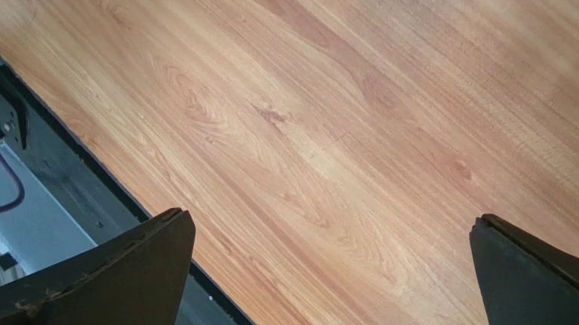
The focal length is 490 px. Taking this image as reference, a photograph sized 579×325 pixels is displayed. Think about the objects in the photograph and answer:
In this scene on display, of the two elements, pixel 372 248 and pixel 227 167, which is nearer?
pixel 372 248

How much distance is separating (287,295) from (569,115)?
24.1 cm

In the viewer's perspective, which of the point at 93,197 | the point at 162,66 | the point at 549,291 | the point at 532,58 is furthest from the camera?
the point at 93,197

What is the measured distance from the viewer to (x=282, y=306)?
1.199 ft

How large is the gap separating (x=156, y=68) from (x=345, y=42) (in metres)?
0.159

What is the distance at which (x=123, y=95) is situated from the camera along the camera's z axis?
14.80 inches

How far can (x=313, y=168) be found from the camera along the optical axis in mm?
269

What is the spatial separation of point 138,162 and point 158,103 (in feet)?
0.271

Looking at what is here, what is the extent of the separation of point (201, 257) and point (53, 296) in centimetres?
34.1

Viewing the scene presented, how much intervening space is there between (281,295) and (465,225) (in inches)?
7.06

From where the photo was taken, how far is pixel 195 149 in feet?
1.123

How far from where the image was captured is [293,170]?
0.928 ft

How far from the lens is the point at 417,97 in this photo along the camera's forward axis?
204 mm

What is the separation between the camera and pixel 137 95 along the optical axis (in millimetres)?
362

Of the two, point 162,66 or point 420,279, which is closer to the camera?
point 420,279

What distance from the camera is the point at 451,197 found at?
0.708 feet

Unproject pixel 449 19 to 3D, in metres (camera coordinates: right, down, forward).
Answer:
(0.060, -0.054, 0.179)

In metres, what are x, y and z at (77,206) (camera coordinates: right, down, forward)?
(-0.226, 0.048, 0.548)

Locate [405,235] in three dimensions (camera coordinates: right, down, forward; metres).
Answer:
(0.060, 0.037, 0.246)

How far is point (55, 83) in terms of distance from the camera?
44.9 cm

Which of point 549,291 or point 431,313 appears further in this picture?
point 431,313

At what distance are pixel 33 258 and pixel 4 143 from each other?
10.57 inches

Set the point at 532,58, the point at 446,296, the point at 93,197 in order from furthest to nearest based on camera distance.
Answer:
the point at 93,197 > the point at 446,296 > the point at 532,58
